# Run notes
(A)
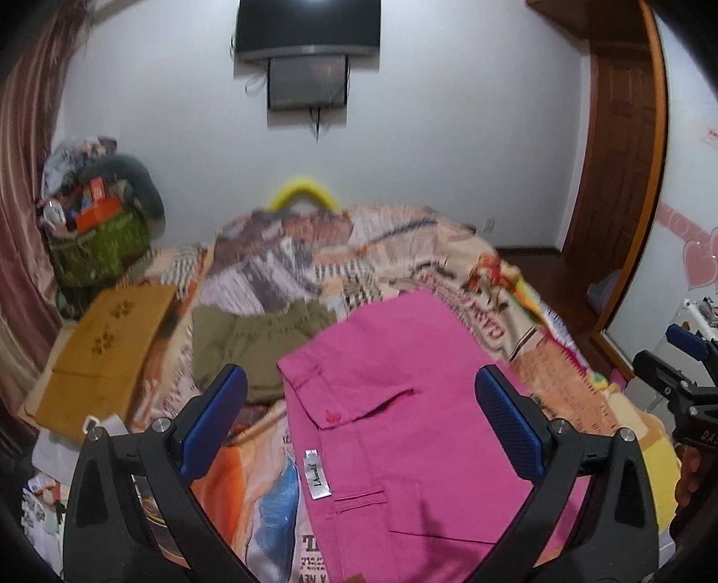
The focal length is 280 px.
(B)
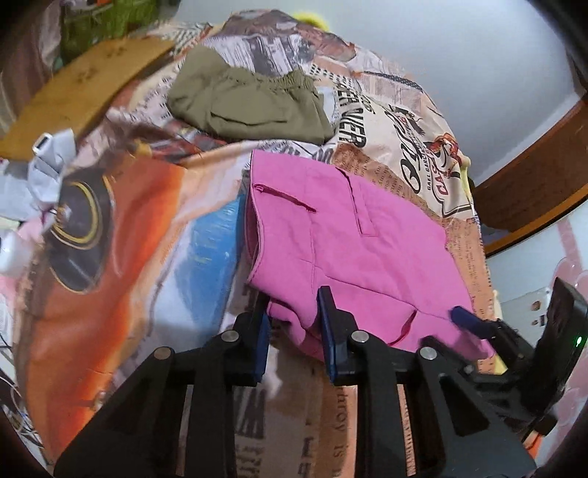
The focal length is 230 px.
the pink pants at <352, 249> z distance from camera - 15.7 centimeters
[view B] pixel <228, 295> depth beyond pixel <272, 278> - 2.9 centimeters
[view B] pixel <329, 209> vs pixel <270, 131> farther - pixel <270, 131>
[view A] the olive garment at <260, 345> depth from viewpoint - 45.5 centimeters
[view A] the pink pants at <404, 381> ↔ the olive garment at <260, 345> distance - 25.6 centimeters
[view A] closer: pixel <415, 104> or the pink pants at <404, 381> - the pink pants at <404, 381>
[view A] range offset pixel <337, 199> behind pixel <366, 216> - 71.2 centimeters
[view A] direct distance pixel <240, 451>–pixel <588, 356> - 158.5 centimeters
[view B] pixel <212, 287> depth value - 14.0 centimeters
